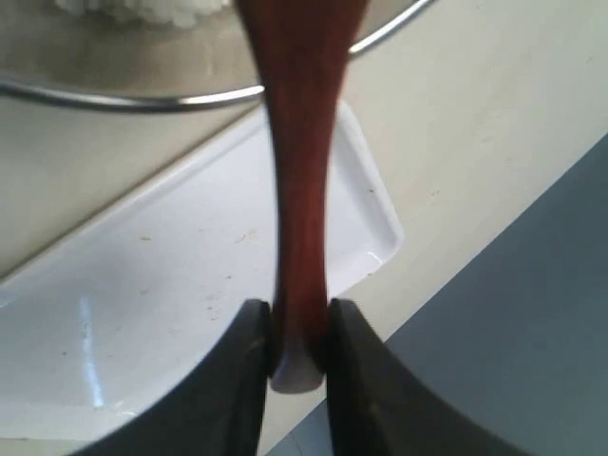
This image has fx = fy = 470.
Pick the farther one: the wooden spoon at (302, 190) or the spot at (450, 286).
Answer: The spot at (450, 286), by depth.
